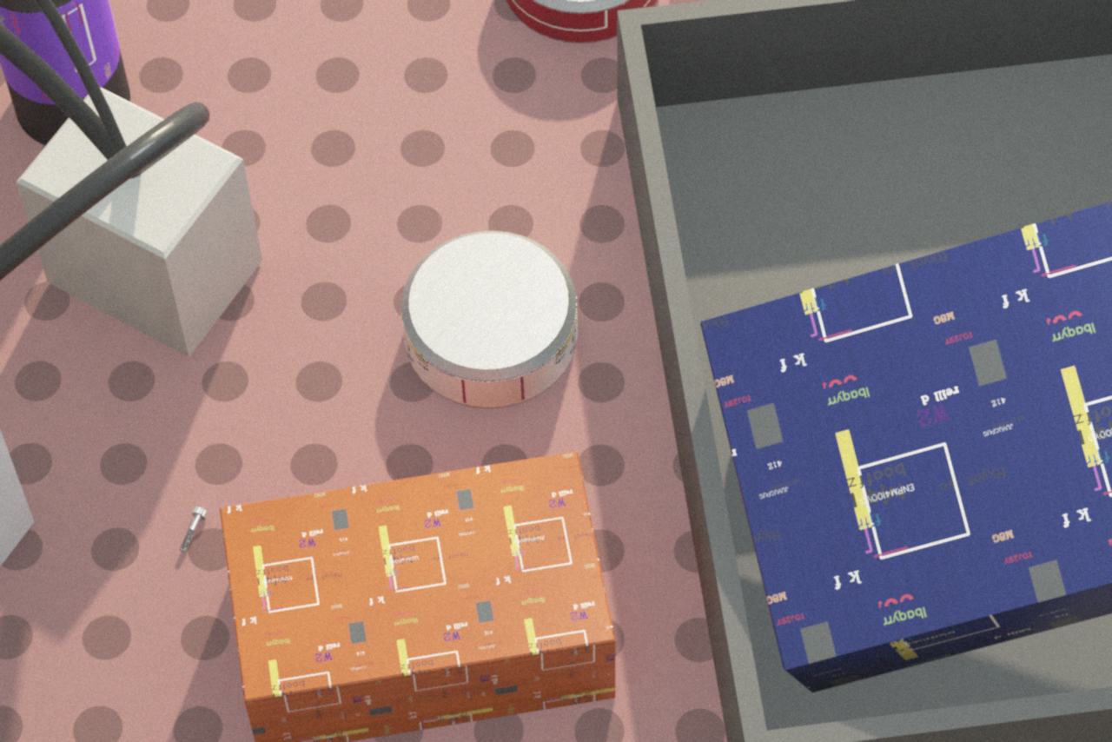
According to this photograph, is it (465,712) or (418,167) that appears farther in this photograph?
(418,167)

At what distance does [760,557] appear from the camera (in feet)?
4.256

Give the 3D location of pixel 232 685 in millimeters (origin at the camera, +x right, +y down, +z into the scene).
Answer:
(-149, 145, 1371)

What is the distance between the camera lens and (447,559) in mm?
1331

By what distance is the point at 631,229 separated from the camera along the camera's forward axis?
4.899 feet

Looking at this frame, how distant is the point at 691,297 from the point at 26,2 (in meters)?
0.353

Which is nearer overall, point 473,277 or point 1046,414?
point 1046,414

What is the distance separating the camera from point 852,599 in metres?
1.282

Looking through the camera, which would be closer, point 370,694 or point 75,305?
point 370,694

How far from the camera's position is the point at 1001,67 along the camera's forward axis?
1536 mm

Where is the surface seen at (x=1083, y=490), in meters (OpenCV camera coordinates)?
(0.225, 0.051, 1.267)

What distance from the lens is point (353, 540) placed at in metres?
1.337

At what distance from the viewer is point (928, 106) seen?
1.525 m

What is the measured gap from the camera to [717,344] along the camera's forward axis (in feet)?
4.356

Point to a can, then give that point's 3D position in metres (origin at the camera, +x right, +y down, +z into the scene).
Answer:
(489, 319), at (-0.032, -0.025, 1.427)

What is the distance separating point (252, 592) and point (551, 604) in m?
0.134

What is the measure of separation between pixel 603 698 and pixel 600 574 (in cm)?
6.9

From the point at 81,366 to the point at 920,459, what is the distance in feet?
1.406
